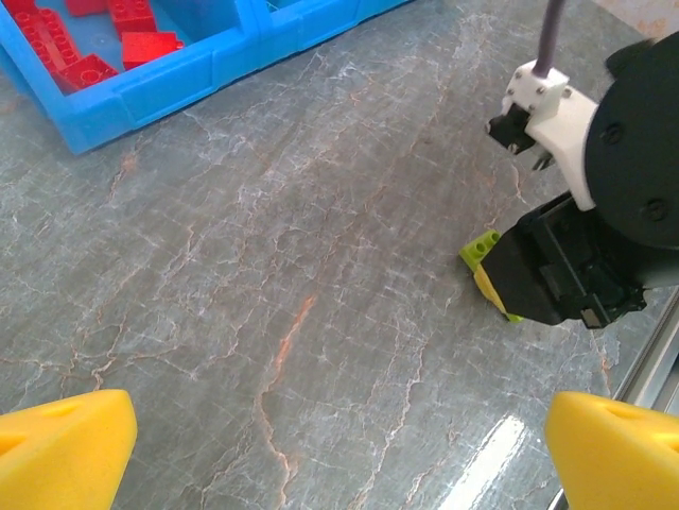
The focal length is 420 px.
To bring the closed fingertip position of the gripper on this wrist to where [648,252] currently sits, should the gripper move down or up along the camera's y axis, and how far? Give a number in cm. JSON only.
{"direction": "up", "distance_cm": 3.6}

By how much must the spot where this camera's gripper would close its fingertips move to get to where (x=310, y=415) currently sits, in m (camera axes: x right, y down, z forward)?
(-0.015, 0.060, 0.155)

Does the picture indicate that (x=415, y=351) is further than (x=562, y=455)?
Yes

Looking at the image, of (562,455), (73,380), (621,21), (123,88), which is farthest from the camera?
(621,21)

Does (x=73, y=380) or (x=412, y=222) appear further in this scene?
(x=412, y=222)

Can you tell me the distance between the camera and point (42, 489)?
2.61 inches

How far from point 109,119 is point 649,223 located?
0.958ft

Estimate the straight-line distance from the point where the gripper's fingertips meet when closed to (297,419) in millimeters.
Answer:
166

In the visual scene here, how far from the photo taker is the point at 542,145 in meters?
0.215

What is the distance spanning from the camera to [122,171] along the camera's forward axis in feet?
0.981

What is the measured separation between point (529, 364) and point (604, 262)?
4.43 inches

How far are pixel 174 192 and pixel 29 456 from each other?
0.256 m

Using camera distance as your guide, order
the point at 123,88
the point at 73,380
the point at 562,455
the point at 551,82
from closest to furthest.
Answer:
the point at 562,455
the point at 551,82
the point at 73,380
the point at 123,88

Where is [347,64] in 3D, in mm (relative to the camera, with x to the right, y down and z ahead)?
(12, -178, 387)

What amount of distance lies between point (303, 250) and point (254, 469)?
14.0 cm

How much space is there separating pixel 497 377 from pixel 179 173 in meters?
0.265

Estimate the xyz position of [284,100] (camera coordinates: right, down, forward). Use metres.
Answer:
(-0.042, -0.132, 0.355)

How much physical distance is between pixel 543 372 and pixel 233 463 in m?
0.210

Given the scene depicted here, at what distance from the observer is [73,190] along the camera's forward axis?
28.6cm

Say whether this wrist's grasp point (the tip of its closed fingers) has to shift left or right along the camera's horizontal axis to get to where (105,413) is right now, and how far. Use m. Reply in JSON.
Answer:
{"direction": "left", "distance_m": 0.047}

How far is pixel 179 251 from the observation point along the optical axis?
28.0cm

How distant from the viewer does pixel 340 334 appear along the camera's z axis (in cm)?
27.3

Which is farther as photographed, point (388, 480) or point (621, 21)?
point (621, 21)

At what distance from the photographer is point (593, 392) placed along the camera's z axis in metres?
0.285

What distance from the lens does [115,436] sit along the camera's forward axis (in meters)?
0.086

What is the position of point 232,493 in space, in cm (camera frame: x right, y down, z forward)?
(-5.5, 12.8, 22.4)

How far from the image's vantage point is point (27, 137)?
0.978 ft
